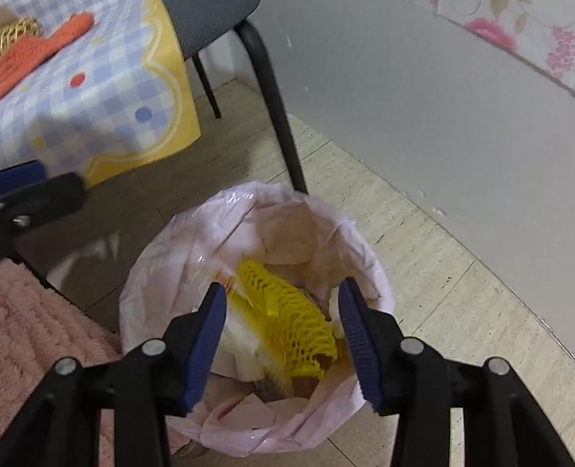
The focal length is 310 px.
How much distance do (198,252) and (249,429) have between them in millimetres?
209

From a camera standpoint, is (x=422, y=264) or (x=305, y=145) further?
(x=305, y=145)

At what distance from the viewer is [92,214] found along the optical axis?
71.0cm

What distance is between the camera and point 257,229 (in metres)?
0.360

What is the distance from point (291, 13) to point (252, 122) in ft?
1.137

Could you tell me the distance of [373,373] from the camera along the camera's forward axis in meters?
0.076

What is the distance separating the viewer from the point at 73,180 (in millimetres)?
113

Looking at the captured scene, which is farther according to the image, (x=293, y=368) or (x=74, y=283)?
(x=74, y=283)

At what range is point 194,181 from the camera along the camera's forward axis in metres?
0.728

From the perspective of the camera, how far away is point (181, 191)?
718 mm

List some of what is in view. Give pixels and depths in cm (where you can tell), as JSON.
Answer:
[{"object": "pink liner", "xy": [182, 238], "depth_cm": 32.8}, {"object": "orange glove", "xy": [33, 50]}, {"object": "yellow foam net", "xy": [286, 313]}, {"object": "woven roll", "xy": [1, 38]}]

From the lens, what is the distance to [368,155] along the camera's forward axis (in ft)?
2.171

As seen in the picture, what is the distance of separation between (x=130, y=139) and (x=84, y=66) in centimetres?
8.0

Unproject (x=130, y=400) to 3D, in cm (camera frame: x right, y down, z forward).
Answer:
(-3.6, 3.9, 5.6)

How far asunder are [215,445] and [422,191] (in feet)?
1.882

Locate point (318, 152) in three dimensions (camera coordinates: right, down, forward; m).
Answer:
(0.078, -0.199, 0.735)

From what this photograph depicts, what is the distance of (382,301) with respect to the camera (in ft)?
0.869

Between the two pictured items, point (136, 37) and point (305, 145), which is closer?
point (136, 37)
